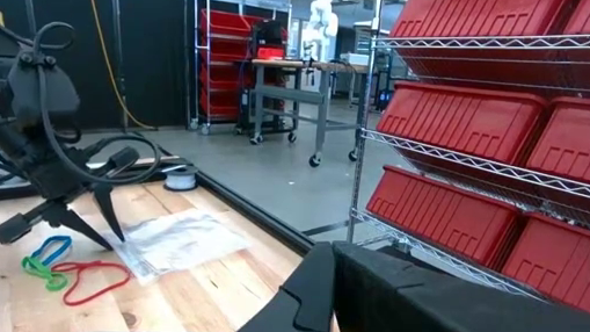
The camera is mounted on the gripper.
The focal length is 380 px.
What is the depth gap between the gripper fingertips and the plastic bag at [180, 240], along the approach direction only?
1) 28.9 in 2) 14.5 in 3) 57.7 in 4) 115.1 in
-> 2) 14.5 in
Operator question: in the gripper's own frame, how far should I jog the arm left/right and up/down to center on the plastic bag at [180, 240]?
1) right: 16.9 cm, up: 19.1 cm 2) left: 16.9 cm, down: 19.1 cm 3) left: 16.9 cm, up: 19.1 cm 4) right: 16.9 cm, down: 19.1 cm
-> 2) left: 16.9 cm, down: 19.1 cm
